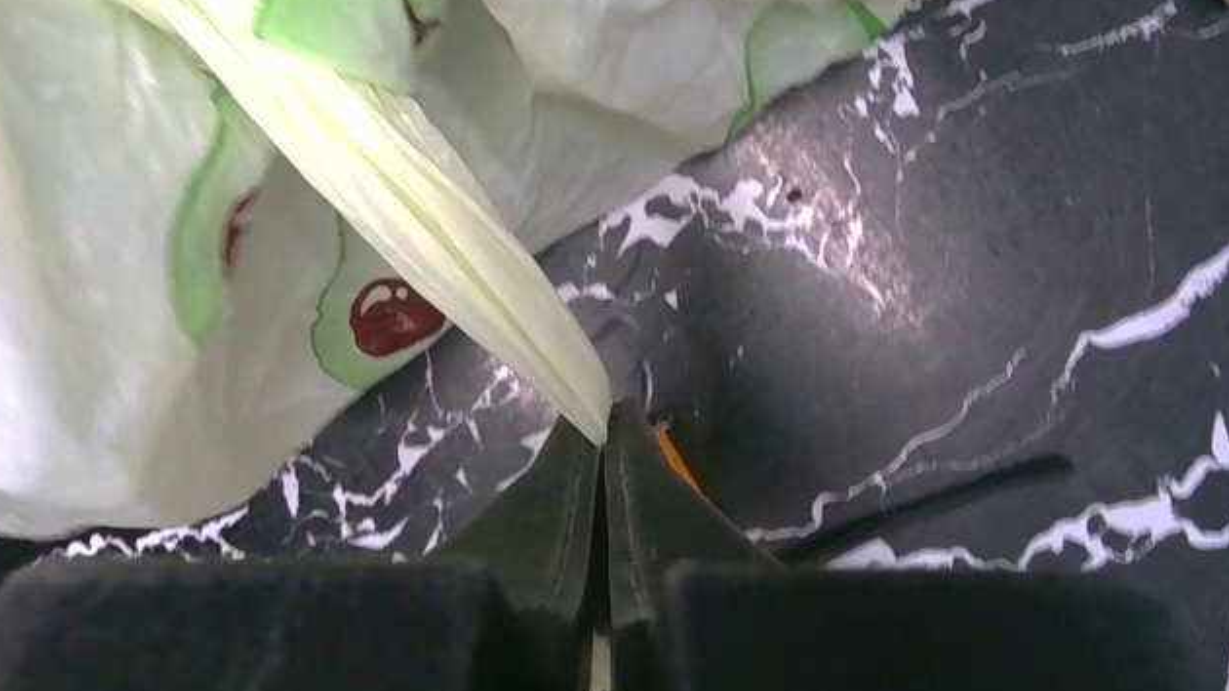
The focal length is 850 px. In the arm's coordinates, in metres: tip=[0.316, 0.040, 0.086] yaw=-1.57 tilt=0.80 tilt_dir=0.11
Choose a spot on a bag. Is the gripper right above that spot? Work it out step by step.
Bag: at (110, 14)
Where the gripper would land: (632, 357)
Gap right in the image: about -0.060 m
Gap up in the image: about 0.061 m
Image right, in the arm's axes = (cos(yaw), sin(yaw)) = (cos(-1.57), sin(-1.57)) = (0.001, -1.000)
Image up, in the arm's axes = (-sin(yaw), cos(yaw)) = (1.000, 0.001)
Move = gap right * image right + gap up * image up = -0.060 * (0.001, -1.000) + 0.061 * (1.000, 0.001) = (0.061, 0.060) m
Goal = tip + move = (0.316, 0.040) + (0.061, 0.060) = (0.377, 0.100) m
Length of the move = sqrt(0.061^2 + 0.060^2) = 0.086 m
Lined up (within 0.02 m)? 0.086 >= 0.02, so no
